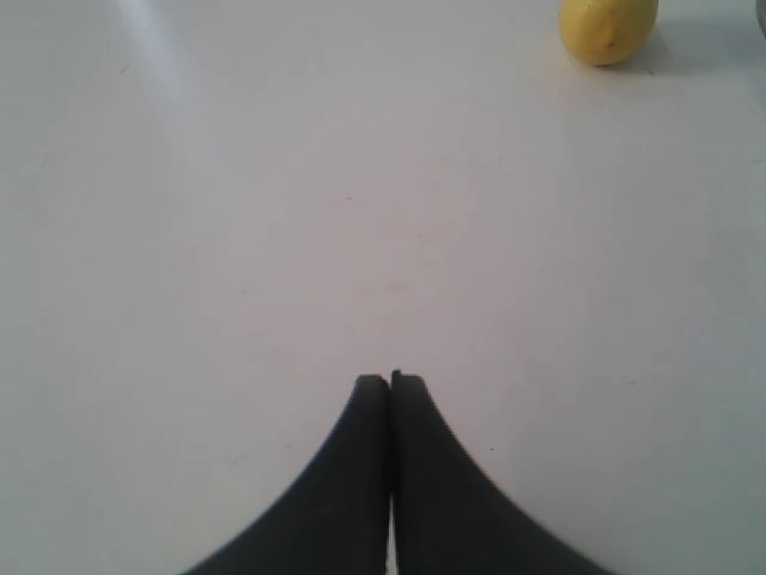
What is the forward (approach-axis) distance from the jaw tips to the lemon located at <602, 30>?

About 26.5 cm along the axis.

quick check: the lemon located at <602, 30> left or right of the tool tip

I'm going with right.

